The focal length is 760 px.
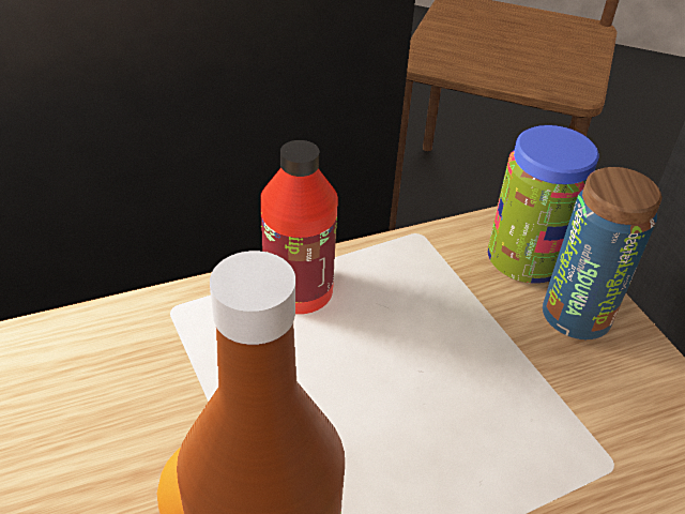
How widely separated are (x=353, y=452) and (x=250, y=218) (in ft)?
2.018

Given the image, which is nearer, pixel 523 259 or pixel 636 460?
pixel 636 460

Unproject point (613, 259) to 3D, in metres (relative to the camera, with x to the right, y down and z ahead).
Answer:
(0.209, 0.002, 0.585)

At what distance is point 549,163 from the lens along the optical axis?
0.620 metres

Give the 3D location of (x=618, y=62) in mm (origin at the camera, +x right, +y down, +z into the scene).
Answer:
(954, -673, 2627)

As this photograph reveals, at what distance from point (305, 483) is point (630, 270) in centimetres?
38.3

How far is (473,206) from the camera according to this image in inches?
79.09

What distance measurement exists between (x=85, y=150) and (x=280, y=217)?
46.1 cm

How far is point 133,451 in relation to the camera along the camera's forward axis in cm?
55.6

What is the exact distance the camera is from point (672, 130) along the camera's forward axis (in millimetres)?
2326

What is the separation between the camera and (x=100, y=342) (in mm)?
630

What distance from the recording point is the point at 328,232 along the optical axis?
2.012 ft

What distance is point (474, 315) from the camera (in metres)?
0.671

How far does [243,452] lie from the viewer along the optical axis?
30.3 centimetres

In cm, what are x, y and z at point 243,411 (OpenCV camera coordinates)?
(-3.8, 6.0, 29.4)

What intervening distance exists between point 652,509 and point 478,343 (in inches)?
7.21

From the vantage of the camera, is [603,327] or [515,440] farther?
[603,327]

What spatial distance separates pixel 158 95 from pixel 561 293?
1.839ft

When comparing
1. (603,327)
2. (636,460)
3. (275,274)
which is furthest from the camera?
(603,327)

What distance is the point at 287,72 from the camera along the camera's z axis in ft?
3.232

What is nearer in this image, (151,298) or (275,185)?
(275,185)

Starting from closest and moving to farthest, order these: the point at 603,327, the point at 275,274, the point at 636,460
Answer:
the point at 275,274 → the point at 636,460 → the point at 603,327

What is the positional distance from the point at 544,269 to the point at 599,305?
0.077 metres
